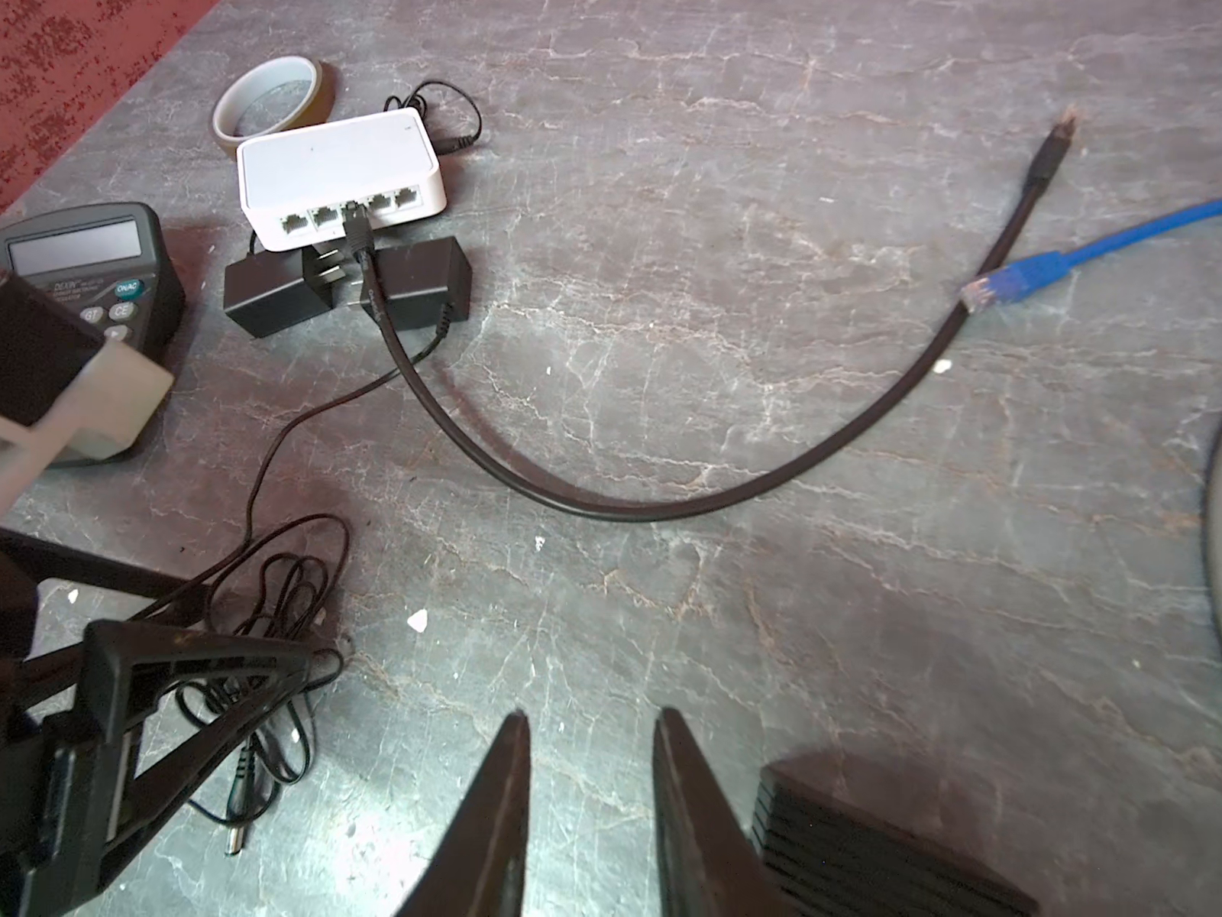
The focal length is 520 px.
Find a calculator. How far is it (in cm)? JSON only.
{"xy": [85, 253], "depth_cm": 31.5}
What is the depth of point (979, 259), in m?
0.23
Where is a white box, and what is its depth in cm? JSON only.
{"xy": [310, 170], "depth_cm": 28.6}
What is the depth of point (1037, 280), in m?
0.21
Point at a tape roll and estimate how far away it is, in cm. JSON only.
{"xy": [284, 71], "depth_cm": 39.0}
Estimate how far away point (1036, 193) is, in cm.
23.3
